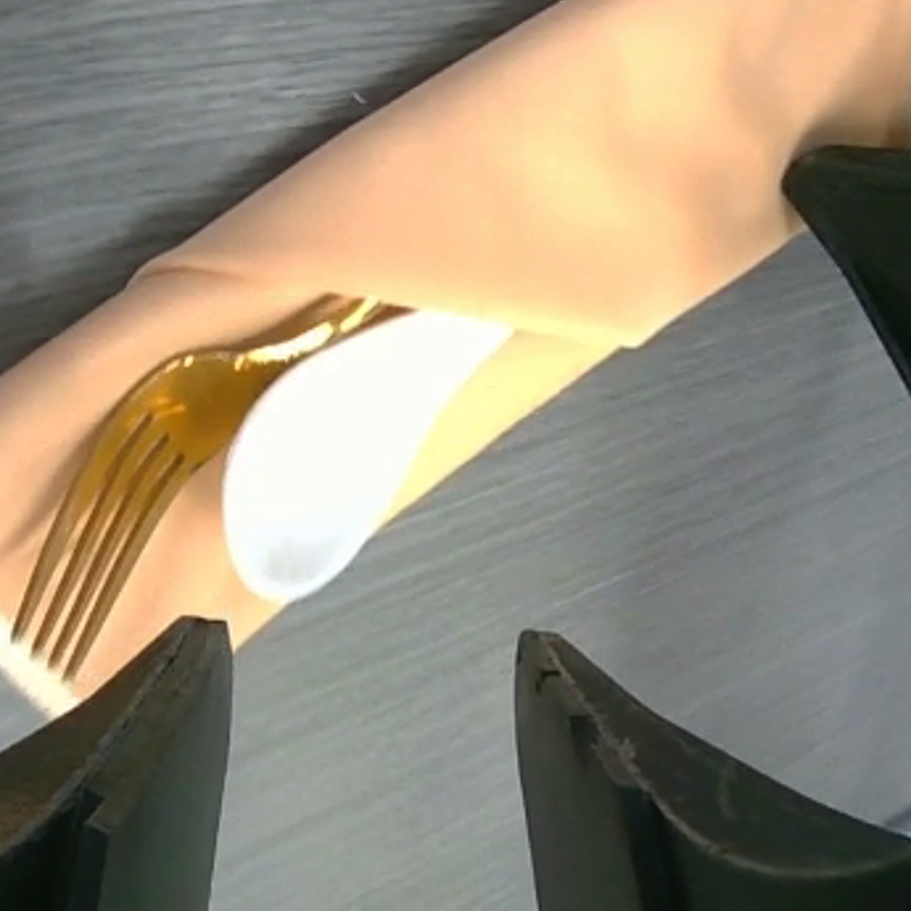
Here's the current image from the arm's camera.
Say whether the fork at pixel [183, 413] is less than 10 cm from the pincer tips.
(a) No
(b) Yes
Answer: (b) Yes
